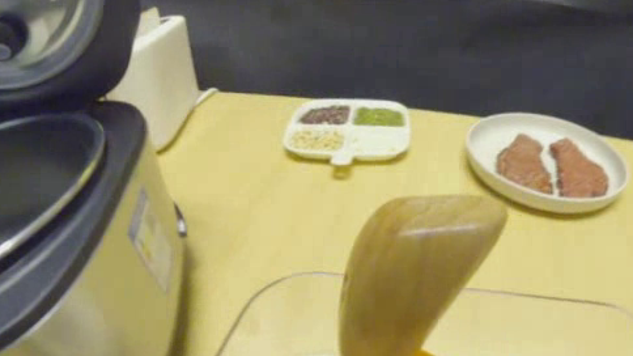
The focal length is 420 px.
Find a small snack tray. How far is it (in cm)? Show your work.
Location: (343, 128)
Endpoints: (284, 132), (410, 132)
Size in the image = 410 − 284 = 126 px
True size ≈ 16.6 cm
Depth = focal length × true size ÷ size in the image = 420 × 16.6 ÷ 126 = 55.3 cm
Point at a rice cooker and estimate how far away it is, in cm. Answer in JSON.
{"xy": [69, 250], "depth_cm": 14.3}
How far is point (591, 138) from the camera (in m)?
0.504
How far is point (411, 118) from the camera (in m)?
0.599
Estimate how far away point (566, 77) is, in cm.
65.0
